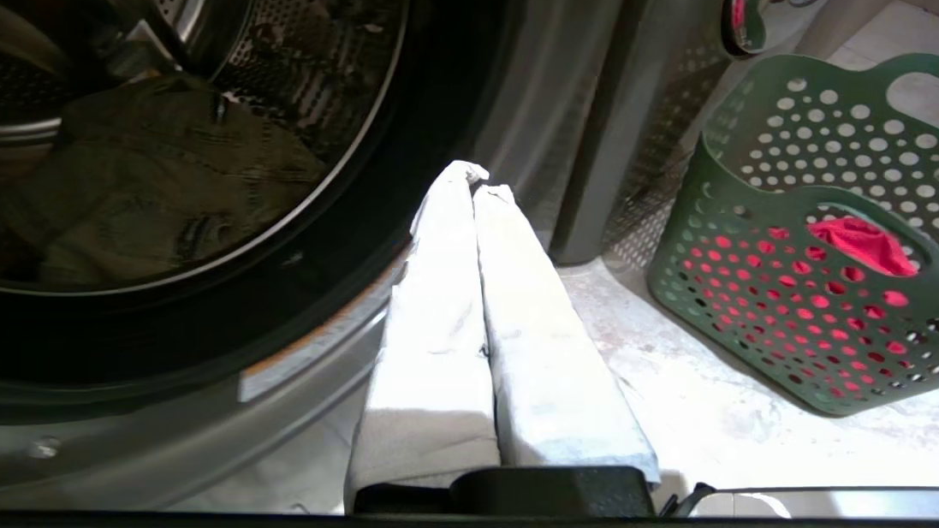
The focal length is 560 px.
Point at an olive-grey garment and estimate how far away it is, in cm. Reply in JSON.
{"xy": [154, 186], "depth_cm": 53.2}
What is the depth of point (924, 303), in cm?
50.9
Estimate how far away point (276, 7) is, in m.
0.715
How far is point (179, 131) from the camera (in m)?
0.554
